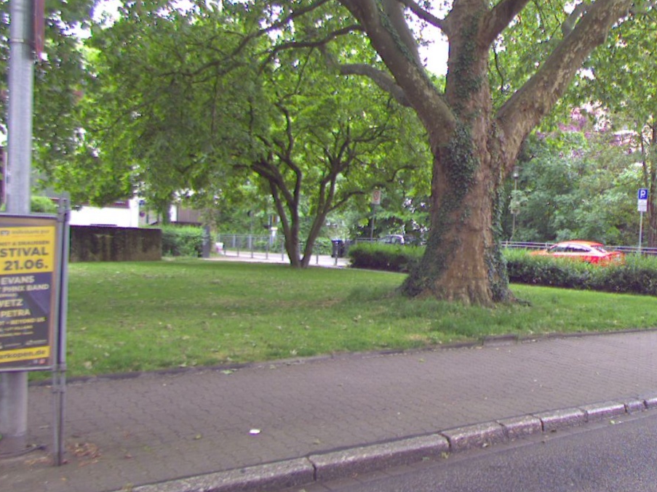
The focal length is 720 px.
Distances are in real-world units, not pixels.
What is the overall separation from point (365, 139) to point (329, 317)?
15.9m

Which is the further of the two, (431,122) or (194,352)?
(431,122)

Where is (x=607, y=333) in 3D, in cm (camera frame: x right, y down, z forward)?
(439, 133, 1087)

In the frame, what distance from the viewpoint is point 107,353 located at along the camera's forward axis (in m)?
7.79

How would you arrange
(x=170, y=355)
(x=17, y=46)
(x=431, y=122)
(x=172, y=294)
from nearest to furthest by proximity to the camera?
(x=17, y=46)
(x=170, y=355)
(x=431, y=122)
(x=172, y=294)

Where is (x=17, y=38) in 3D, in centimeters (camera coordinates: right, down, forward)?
(-192, -125, 495)

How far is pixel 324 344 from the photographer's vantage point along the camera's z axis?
8.73m

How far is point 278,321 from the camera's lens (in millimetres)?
10197

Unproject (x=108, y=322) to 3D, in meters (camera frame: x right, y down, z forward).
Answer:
(-2.84, 0.97, 10.09)

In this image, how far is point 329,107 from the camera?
25553 mm

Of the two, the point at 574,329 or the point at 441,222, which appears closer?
the point at 574,329

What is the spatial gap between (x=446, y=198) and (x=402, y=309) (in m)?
2.19

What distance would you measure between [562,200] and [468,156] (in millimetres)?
22969

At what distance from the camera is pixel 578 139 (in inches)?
1498

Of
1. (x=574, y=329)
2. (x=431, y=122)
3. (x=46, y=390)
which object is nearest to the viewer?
(x=46, y=390)

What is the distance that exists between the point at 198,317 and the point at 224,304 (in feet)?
6.38

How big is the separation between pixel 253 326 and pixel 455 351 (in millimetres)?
2672

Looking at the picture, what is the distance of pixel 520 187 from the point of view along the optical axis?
36.3 metres

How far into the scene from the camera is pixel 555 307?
40.2 ft

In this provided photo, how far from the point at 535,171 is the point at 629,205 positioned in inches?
194

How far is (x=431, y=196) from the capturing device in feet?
41.1

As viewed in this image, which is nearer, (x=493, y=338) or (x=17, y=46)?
(x=17, y=46)

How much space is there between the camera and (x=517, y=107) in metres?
12.7
